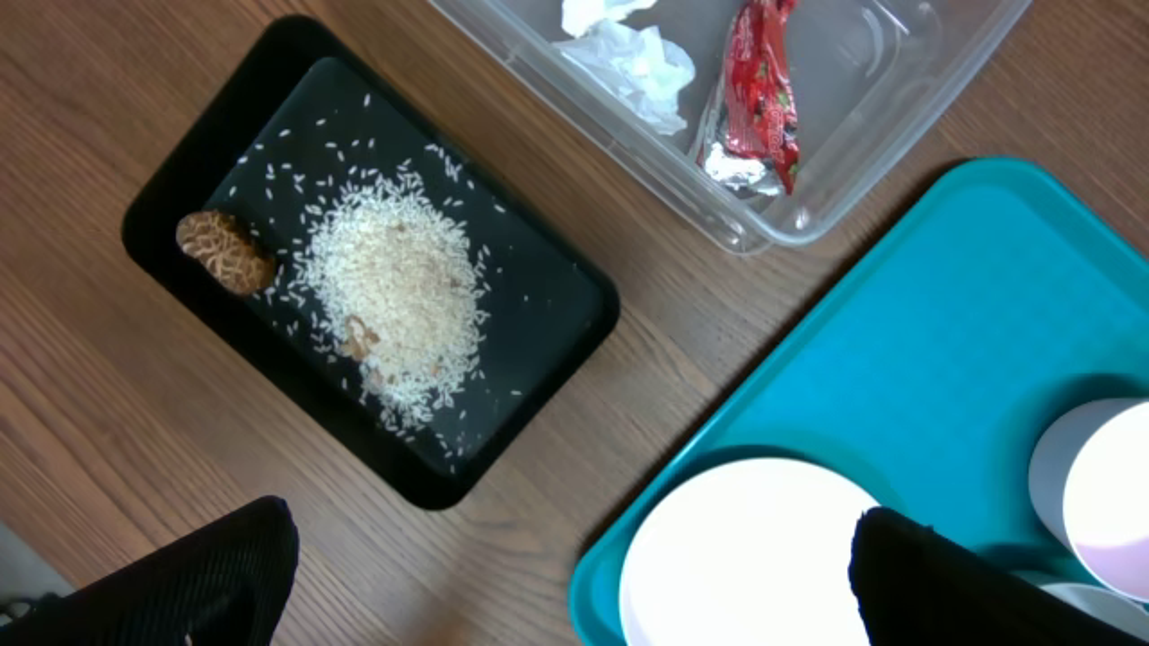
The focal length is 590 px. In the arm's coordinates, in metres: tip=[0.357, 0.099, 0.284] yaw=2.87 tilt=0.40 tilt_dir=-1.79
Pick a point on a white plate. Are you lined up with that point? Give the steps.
White plate: pixel (736, 567)
Spot straight below the gripper: (586, 350)
Offset right in the image ≈ 0.102 m
Offset up in the image ≈ -0.146 m
Image right, in the arm's axes = (cos(yaw), sin(yaw)) = (cos(2.87), sin(2.87)) = (-0.963, 0.268)
Image up, in the arm's axes = (-sin(yaw), cos(yaw)) = (-0.268, -0.963)
Move = offset right × image right + offset up × image up = 0.102 × (-0.963, 0.268) + (-0.146) × (-0.268, -0.963) = (-0.059, 0.168) m
Target = tip + move = (0.357, 0.099) + (-0.059, 0.168) = (0.298, 0.267) m
Length of the move = √((-0.059)² + 0.168²) = 0.178 m
Lined up (within 0.02 m)? 0.178 ≥ 0.02, so no
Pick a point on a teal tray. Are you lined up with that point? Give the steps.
Teal tray: pixel (979, 329)
Spot straight below the gripper: (586, 350)
Offset right in the image ≈ 0.251 m
Offset up in the image ≈ 0.016 m
Image right, in the arm's axes = (cos(yaw), sin(yaw)) = (cos(2.87), sin(2.87)) = (-0.963, 0.268)
Image up, in the arm's axes = (-sin(yaw), cos(yaw)) = (-0.268, -0.963)
Move = offset right × image right + offset up × image up = 0.251 × (-0.963, 0.268) + 0.016 × (-0.268, -0.963) = (-0.246, 0.052) m
Target = tip + move = (0.357, 0.099) + (-0.246, 0.052) = (0.111, 0.151) m
Length of the move = √((-0.246)² + 0.052²) = 0.251 m
Lined up (within 0.02 m)? 0.251 ≥ 0.02, so no
